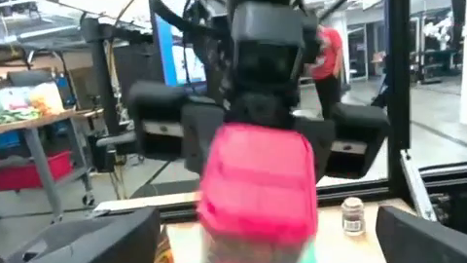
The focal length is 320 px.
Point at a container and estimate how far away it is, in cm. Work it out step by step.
Pixel: (256, 206)
Endpoints: (199, 217), (315, 232)
Apparent size = sqrt((315 - 199)^2 + (232 - 217)^2) = 117 px
Actual size ≈ 4.7 cm
Distance = focal length * actual size / apparent size = 320 * 4.7 / 117 = 12.9 cm
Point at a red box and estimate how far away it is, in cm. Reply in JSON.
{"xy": [12, 178], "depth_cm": 285.0}
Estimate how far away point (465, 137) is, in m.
3.507
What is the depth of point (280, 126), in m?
0.235
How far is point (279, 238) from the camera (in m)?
0.123
